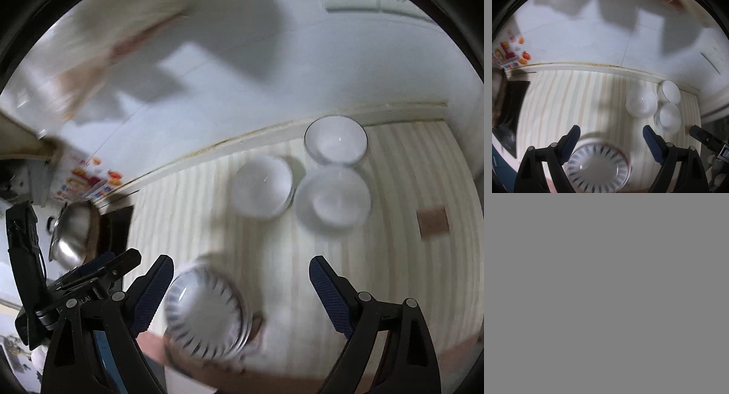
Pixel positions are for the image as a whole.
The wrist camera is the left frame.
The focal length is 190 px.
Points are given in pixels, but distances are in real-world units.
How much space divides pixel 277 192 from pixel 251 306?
0.733 feet

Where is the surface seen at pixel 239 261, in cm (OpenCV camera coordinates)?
(-0.5, 10.8, 35.2)

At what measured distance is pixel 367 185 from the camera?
0.28 m

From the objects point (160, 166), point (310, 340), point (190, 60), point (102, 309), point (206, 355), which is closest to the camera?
point (102, 309)

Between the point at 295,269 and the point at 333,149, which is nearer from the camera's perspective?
the point at 295,269

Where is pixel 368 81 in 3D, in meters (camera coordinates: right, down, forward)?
(0.217, -0.214, 0.211)

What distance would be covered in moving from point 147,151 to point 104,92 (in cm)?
21.0

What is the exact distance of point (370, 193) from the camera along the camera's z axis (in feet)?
0.90

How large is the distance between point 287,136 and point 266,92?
119 mm

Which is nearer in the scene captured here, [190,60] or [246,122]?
[190,60]

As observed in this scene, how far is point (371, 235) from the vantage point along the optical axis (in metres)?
0.25

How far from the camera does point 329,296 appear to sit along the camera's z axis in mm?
78

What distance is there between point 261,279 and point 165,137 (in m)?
0.36

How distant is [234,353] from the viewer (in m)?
0.26

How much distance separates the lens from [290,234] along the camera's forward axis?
1.061 ft

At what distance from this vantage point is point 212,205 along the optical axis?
42.5cm

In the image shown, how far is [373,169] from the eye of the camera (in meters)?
0.28
